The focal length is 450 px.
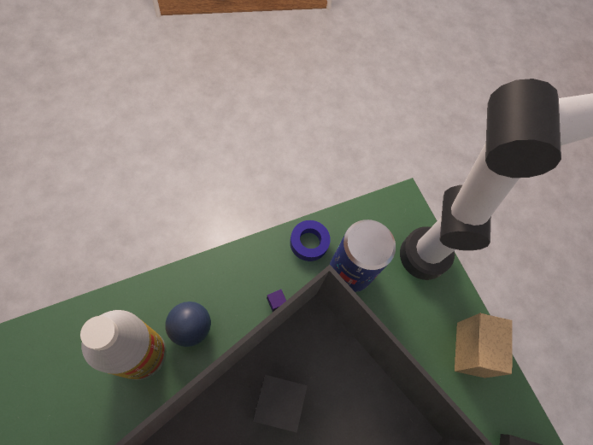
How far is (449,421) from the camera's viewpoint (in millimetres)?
520

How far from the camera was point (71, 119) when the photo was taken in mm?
1571

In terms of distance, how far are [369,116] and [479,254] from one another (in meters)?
0.651

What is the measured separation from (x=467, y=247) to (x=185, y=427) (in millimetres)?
412

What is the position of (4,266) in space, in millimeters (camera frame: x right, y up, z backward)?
(-865, -129, -1359)

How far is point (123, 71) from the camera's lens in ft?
5.474

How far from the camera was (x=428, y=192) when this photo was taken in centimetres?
159.0

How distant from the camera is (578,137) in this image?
1.337ft

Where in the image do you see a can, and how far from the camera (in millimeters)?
(363,253), 540 millimeters

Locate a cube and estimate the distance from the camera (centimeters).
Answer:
[276, 299], 61.1 centimeters

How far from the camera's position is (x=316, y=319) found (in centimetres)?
62.3

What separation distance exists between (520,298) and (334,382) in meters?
1.119

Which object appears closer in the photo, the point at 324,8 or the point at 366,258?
the point at 366,258

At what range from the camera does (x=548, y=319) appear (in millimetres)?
1447

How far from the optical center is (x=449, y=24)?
6.323ft

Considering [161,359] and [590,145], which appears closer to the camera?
[161,359]

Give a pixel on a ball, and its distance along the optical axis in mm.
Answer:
(188, 324), 554 mm

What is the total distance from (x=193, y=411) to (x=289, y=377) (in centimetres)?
12.6

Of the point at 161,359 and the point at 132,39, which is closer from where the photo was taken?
the point at 161,359

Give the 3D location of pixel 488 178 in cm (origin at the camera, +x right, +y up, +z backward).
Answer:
(18.4, 4.3, -42.0)
